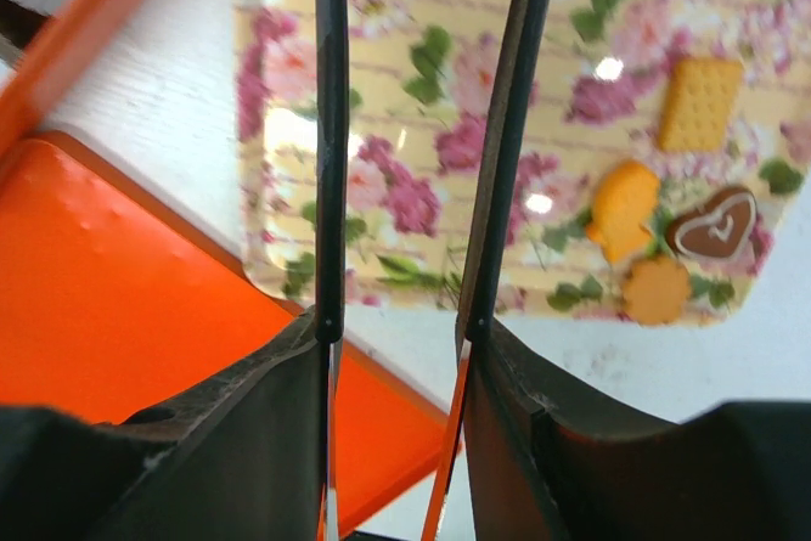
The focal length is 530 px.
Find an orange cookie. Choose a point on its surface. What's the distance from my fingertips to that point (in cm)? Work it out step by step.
Where the fingertips would meet: pixel (396, 313), depth: about 14.9 cm
Orange cookie: pixel (655, 288), depth: about 30.8 cm
Forward = object depth - fingertip depth = 30.8 - 14.9 = 15.9 cm
Right of the fingertips: about 14.8 cm
Down from the fingertips: about 0.5 cm
Straight-line distance = sqrt(forward^2 + right^2 + down^2) = sqrt(15.9^2 + 14.8^2 + 0.5^2) = 21.7 cm
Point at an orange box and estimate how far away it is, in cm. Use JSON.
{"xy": [86, 306], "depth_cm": 31.4}
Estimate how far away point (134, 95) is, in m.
0.260
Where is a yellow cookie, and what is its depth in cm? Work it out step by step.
Location: (705, 78)
Edges: (688, 151), (712, 59)
Apparent size = sqrt((712 - 688)^2 + (151 - 59)^2) = 95 px
Actual size: about 4.5 cm
Distance = focal length * actual size / apparent size = 530 * 4.5 / 95 = 25.1 cm
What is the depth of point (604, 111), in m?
0.270
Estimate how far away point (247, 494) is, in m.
0.063
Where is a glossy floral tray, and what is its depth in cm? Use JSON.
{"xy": [781, 12], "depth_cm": 25.3}
